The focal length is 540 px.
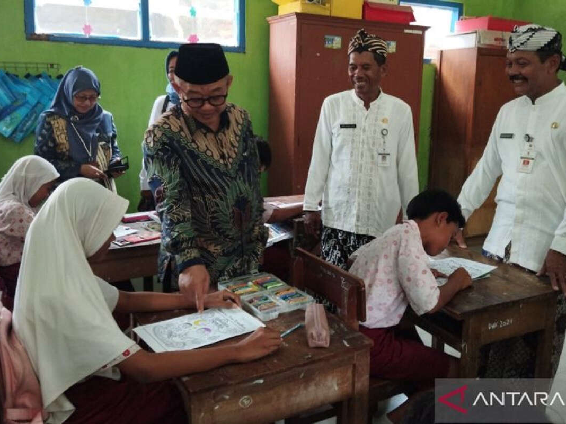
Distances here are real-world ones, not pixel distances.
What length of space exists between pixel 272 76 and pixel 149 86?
3.51 ft

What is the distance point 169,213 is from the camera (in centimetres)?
166

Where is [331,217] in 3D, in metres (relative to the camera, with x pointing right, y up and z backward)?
(0.24, -0.03, -2.71)

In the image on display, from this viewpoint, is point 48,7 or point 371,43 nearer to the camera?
point 371,43

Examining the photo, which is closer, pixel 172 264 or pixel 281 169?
pixel 172 264

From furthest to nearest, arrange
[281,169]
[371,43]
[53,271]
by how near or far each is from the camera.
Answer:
[281,169]
[371,43]
[53,271]

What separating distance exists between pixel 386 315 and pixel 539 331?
0.60 metres

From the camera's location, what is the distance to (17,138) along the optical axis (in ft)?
13.0

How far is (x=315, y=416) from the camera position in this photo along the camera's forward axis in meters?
1.93

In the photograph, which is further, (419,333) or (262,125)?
(262,125)

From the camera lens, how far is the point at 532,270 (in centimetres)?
212

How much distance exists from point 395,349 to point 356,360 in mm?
448

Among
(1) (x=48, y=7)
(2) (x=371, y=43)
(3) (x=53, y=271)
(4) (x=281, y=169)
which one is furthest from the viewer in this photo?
(4) (x=281, y=169)

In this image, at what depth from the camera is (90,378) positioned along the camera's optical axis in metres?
1.43

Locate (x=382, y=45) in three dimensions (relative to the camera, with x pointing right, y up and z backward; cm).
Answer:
(47, 78, -253)

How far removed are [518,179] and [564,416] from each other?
1146 mm

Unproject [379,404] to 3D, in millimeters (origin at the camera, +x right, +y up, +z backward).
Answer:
(447, -894, -2502)

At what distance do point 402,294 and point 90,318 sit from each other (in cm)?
108

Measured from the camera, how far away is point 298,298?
171 cm

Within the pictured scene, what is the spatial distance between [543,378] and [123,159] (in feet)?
9.58

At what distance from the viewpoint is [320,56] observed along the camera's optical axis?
14.5 feet

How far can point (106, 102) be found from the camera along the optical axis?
427 centimetres

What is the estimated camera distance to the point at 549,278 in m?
1.98
